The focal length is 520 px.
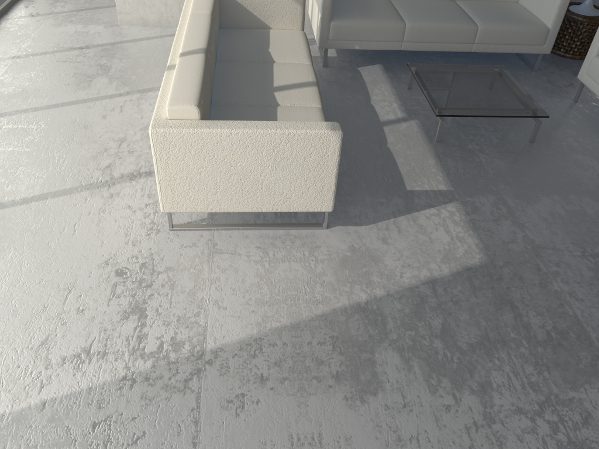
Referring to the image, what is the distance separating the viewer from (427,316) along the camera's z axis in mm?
2197

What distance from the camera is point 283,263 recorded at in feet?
7.84

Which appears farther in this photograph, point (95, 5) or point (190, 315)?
point (95, 5)

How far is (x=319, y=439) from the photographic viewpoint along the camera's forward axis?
5.76ft

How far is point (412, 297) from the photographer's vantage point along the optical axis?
2.28m

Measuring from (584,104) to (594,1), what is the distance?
1.58 metres

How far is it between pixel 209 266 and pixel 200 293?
0.55 ft

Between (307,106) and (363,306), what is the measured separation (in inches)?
46.4

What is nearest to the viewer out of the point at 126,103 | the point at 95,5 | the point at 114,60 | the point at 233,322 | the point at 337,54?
the point at 233,322

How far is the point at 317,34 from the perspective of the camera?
3.99 metres

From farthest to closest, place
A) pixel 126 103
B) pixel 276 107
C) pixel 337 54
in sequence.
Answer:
pixel 337 54
pixel 126 103
pixel 276 107

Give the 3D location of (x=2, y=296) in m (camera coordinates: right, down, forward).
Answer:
(-1.24, 0.30, 2.16)

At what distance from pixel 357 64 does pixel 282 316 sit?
2.68 meters

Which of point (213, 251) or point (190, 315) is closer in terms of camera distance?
point (190, 315)

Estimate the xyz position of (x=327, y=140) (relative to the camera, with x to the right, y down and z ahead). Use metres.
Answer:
(0.12, -0.36, 2.20)

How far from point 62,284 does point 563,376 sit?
207 cm

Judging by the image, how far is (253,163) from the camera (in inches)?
88.4

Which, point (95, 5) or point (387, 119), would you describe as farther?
point (95, 5)

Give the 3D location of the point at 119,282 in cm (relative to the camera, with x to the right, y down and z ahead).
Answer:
(-78, 25, 225)

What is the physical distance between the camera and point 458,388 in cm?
194

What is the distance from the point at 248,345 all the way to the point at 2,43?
3540mm

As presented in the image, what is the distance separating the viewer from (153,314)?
2127 millimetres

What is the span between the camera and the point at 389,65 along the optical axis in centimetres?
420
